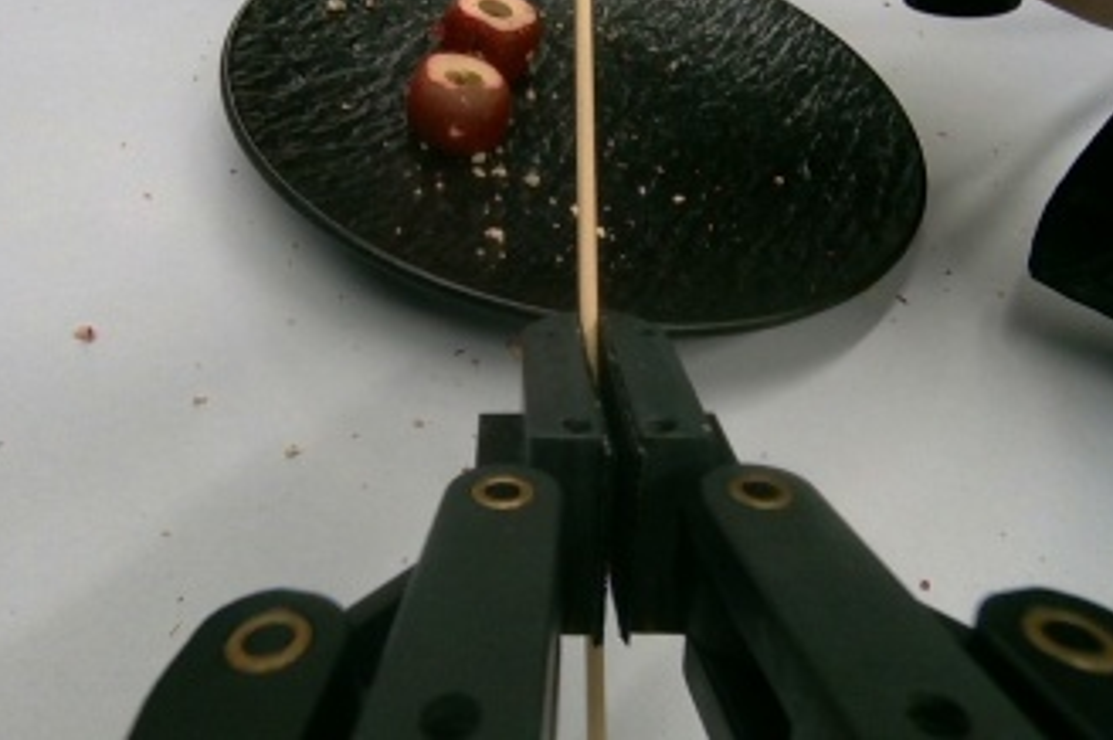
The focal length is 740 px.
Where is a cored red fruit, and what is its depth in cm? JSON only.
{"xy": [490, 28], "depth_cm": 22.1}
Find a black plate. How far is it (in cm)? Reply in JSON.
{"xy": [758, 164], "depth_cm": 22.5}
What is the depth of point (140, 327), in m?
0.167
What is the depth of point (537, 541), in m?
0.065
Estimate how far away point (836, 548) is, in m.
0.062
